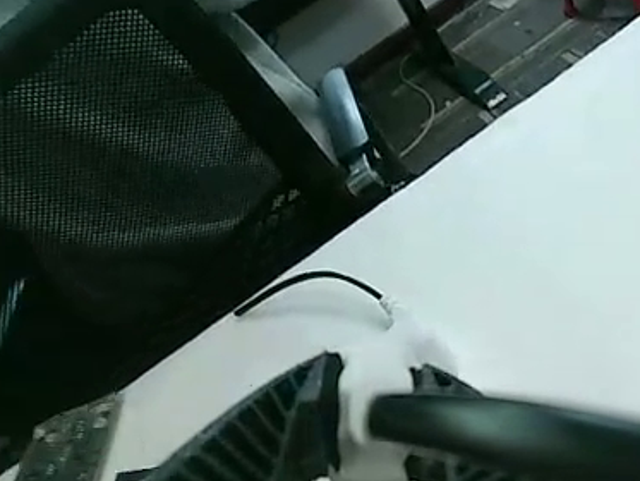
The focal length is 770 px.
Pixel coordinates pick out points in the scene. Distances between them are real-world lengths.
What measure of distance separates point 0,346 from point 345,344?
53.6 centimetres

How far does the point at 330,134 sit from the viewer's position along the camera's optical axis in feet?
3.072

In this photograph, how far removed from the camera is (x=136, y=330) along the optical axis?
858 millimetres

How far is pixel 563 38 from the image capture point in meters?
1.917

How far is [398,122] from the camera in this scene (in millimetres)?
2075

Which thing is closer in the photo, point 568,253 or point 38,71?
point 568,253

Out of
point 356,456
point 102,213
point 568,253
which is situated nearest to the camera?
point 356,456

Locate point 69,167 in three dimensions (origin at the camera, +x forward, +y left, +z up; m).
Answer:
(0.709, 0.217, 0.063)

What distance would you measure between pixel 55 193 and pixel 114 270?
0.110 m

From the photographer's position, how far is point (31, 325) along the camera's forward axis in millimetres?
829

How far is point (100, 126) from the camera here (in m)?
0.687

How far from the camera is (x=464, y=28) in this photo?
88.42 inches

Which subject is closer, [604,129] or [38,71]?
[604,129]

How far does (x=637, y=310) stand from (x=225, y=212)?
0.547 meters

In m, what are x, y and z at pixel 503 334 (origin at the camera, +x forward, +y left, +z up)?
(0.359, -0.087, -0.044)

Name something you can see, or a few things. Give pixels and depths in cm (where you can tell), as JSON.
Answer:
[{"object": "white two-prong plug", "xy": [374, 457], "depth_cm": 11.7}, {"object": "black mesh chair", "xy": [45, 191]}]

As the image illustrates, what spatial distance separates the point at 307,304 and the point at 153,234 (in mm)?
370

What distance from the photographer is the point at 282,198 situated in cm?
83.4
